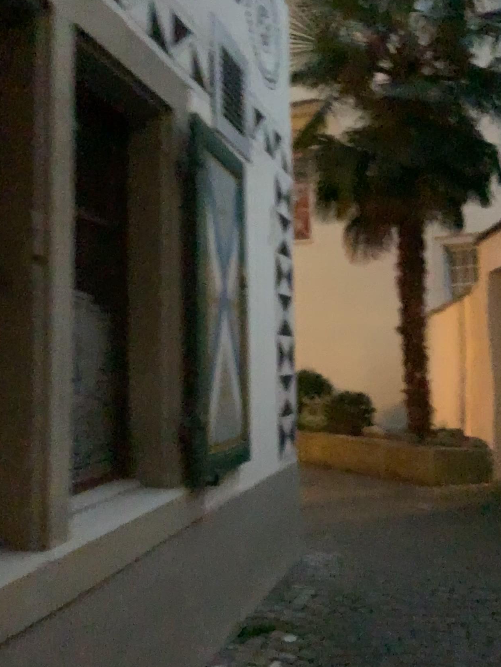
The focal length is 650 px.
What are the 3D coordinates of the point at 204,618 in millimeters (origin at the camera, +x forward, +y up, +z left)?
(2786, -1221, 199)

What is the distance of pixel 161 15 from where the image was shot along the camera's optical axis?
2.56 m

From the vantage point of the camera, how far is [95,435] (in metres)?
2.52

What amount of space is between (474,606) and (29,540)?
246cm

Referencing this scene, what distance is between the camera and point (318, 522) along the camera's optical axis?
16.3ft

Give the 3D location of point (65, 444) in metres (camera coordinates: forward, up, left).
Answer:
(1.85, -0.32, 0.53)

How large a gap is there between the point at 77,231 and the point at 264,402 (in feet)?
5.00

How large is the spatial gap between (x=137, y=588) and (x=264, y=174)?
2.47m

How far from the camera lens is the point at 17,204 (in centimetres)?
182

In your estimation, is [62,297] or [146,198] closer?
[62,297]

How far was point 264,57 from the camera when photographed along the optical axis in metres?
4.02

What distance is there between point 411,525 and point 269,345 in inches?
79.3

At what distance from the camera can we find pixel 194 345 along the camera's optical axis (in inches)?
107

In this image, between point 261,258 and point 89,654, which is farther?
point 261,258

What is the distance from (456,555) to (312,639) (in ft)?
5.08

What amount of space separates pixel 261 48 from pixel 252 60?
0.28 meters

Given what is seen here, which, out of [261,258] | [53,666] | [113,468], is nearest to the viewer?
[53,666]

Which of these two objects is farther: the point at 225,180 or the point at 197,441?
the point at 225,180

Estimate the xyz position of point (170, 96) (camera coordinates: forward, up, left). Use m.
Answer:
(2.60, 0.96, 0.32)

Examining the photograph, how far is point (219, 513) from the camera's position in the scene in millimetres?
2942

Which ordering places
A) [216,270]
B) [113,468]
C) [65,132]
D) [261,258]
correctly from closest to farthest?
1. [65,132]
2. [113,468]
3. [216,270]
4. [261,258]

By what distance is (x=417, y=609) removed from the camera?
3.26m

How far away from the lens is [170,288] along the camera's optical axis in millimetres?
2617
